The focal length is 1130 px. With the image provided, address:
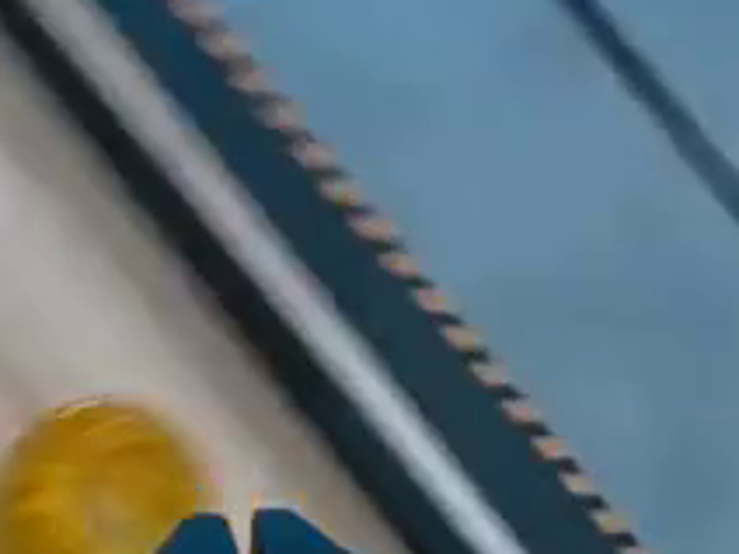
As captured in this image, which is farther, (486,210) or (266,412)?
(486,210)

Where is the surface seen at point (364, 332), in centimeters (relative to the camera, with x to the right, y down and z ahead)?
(-1.2, 7.5, 153.0)

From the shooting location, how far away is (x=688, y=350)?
5.994 ft

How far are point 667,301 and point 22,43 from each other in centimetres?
149.3

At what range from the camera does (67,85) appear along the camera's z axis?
476 mm

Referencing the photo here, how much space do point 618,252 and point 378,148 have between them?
16.42 inches

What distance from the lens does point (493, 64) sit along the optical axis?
1.829 meters

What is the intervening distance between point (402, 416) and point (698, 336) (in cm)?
143.2

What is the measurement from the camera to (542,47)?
1892mm

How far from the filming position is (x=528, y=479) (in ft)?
5.186

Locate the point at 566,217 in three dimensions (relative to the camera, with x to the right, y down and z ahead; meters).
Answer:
(0.282, -0.085, 1.797)

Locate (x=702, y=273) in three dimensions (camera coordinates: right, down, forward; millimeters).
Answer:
(500, 0, 1893)

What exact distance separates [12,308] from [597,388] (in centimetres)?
137.0

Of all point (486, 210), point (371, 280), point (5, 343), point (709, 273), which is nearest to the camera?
point (5, 343)

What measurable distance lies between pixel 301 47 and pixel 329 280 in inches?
14.29

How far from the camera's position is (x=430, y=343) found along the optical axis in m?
1.577

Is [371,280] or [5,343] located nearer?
[5,343]

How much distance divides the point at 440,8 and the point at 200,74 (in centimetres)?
44.7

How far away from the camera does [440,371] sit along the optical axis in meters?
1.571

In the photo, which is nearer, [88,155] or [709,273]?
[88,155]

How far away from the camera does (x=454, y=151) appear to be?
1.736m

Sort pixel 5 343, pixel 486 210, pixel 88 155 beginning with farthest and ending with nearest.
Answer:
pixel 486 210 > pixel 88 155 > pixel 5 343

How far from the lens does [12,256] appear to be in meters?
0.444
